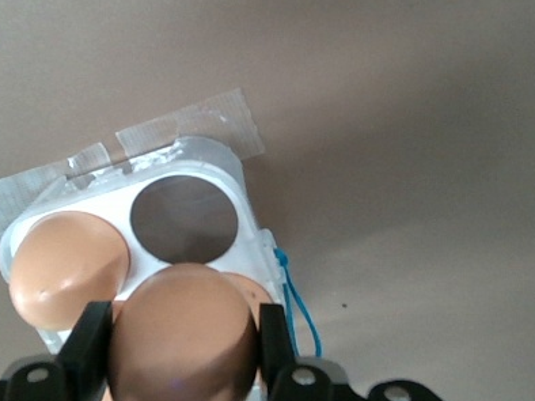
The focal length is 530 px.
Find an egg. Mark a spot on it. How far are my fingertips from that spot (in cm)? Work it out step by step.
Where the fingertips would meet: pixel (187, 332), depth ≈ 16.4 cm
Egg: pixel (72, 257), depth ≈ 18.9 cm
Forward = object depth - fingertip depth = 18.9 - 16.4 = 2.5 cm
Right of the fingertips ≈ -4.3 cm
Down from the fingertips ≈ -1.8 cm
Distance = √(forward² + right² + down²) = √(2.5² + (-4.3)² + (-1.8)²) = 5.3 cm
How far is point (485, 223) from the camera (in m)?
0.234
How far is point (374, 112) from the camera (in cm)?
21.8
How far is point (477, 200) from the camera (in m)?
0.230
